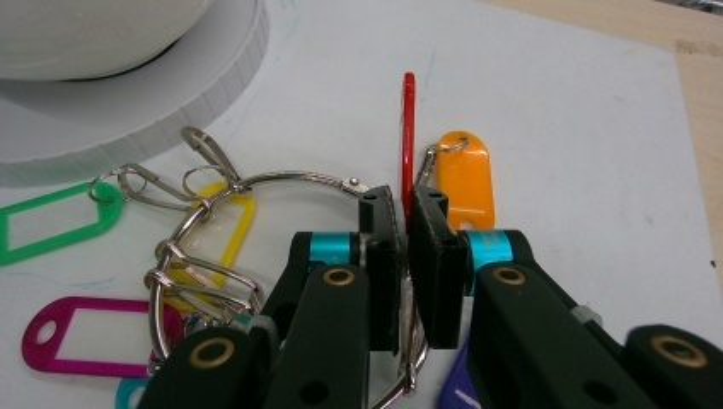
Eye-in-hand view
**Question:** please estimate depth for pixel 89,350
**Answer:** The scene depth at pixel 89,350 is 0.109 m.

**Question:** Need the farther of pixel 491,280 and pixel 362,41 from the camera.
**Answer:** Of pixel 491,280 and pixel 362,41, the camera is farther from pixel 362,41.

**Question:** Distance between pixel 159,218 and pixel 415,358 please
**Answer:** Between pixel 159,218 and pixel 415,358, the distance is 0.100 m.

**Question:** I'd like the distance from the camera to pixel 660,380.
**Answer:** Pixel 660,380 sits 0.048 m from the camera.

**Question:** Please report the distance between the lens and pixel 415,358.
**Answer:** Looking through the camera, pixel 415,358 is about 0.113 m away.

